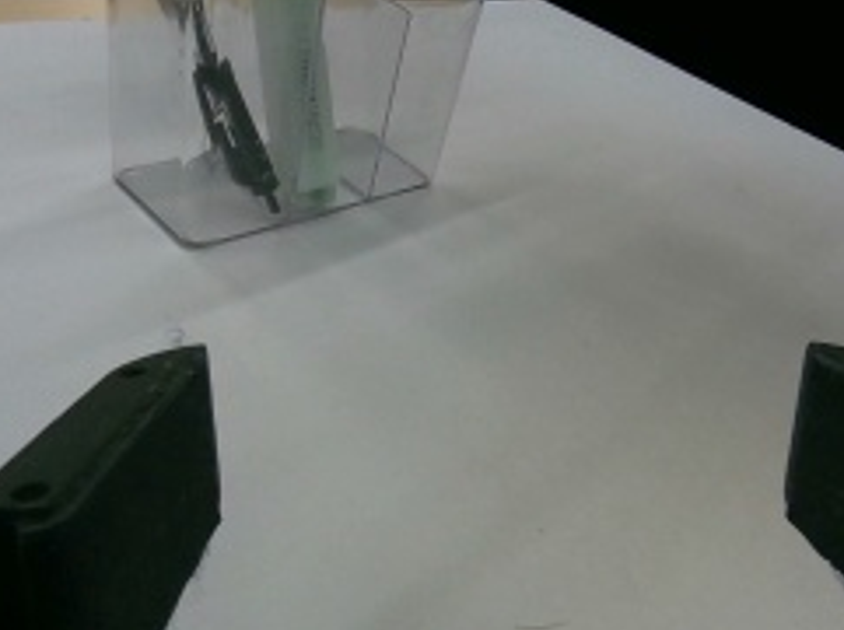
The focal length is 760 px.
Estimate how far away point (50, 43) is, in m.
0.368
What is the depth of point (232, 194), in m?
0.264
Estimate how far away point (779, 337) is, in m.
0.320
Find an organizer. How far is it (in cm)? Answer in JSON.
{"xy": [292, 50], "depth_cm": 24.3}
